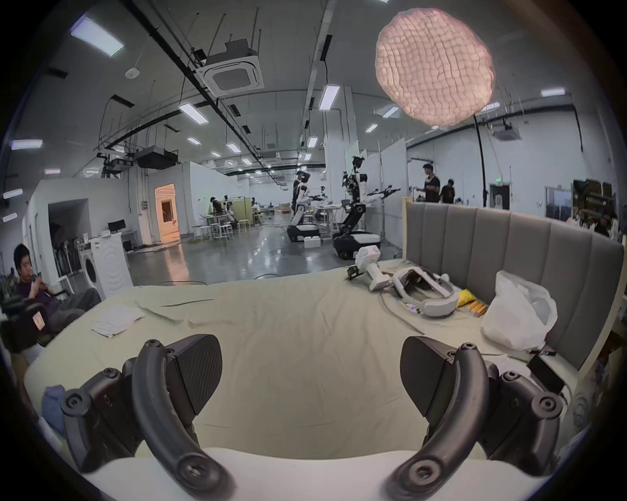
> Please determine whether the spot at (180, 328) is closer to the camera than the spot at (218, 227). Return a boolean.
True
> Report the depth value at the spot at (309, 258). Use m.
2.89 m, roughly.
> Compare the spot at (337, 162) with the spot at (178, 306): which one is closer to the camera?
Pretty sure it's the spot at (178, 306).
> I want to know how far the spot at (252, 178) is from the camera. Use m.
6.53 m.
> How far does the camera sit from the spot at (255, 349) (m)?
Maybe 0.45 m.
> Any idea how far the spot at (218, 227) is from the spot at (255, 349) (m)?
It comes to 5.87 m.
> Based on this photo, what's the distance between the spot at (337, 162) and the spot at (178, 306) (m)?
approx 5.92 m
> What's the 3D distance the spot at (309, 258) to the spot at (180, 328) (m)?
Around 2.42 m.
